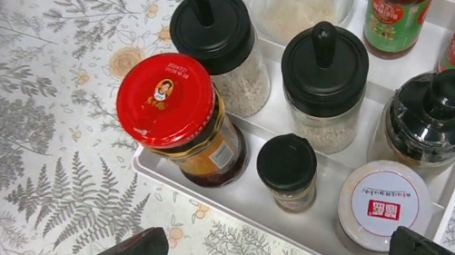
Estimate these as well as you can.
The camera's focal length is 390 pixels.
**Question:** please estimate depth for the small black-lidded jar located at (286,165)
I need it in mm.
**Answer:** 265 mm.

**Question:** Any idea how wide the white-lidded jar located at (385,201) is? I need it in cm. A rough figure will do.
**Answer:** 6 cm.

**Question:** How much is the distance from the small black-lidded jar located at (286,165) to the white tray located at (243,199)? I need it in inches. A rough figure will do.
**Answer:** 5 in.

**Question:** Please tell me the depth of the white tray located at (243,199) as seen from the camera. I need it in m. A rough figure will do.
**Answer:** 0.37 m.

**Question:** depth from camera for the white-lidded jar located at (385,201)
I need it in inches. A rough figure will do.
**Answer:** 10 in.

